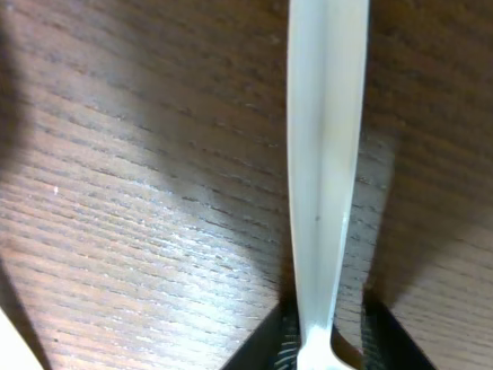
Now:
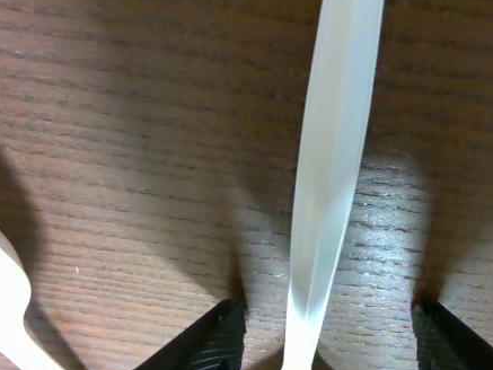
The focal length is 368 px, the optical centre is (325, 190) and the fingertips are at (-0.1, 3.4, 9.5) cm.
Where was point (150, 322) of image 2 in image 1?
[130, 267]
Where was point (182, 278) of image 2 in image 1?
[188, 222]
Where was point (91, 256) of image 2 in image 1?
[83, 177]
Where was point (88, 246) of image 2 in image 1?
[82, 164]
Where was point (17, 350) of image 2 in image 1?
out of view
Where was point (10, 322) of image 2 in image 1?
out of view
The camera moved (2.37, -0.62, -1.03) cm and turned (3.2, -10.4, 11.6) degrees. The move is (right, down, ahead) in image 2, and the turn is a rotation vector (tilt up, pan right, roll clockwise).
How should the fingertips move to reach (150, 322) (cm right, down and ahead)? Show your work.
Same point in image 1: (130, 267)
Lens distortion: small
With the camera's turn undone = (130, 267) rotated by (-3.2, 10.4, -11.6) degrees = (226, 312)
Shift in x = 226 - 150 = 76 px
Pixels from centre = 226 - 325 = -99 px
Depth = (focal length * move right - pixels from centre * move ahead) / shift = (368 * 2.37 - (-99) * (-1.03)) / 76 = (872.16 - 101.97) / 76 = 770.19 / 76 = 10.1 cm
Right of the camera = (x - centre x) * depth / focal length = (150 - 325) * 10.1 / 368 = -4.8 cm
Down from the camera = (y - centre y) * depth / focal length = (322 - 190) * 10.1 / 368 = 3.6 cm
Offset = (right, down, depth) - fingertips = (-4.8, 3.6, 10.1) - (-0.1, 3.4, 9.5) = (-4.7, 0.2, 0.6) cm
Between the fingers? maybe
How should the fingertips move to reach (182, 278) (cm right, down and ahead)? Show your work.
Same point in image 1: (188, 222)
Lens distortion: small
With the camera's turn undone = (188, 222) rotated by (-3.2, 10.4, -11.6) degrees = (270, 260)
Shift in x = 270 - 182 = 88 px
Pixels from centre = 270 - 325 = -55 px
Depth = (focal length * move right - pixels from centre * move ahead) / shift = (368 * 2.37 - (-55) * (-1.03)) / 88 = (872.16 - 56.65) / 88 = 815.51 / 88 = 9.3 cm
Right of the camera = (x - centre x) * depth / focal length = (182 - 325) * 9.3 / 368 = -3.6 cm
Down from the camera = (y - centre y) * depth / focal length = (278 - 190) * 9.3 / 368 = 2.2 cm
Offset = (right, down, depth) - fingertips = (-3.6, 2.2, 9.3) - (-0.1, 3.4, 9.5) = (-3.5, -1.2, -0.2) cm
Between the fingers? maybe
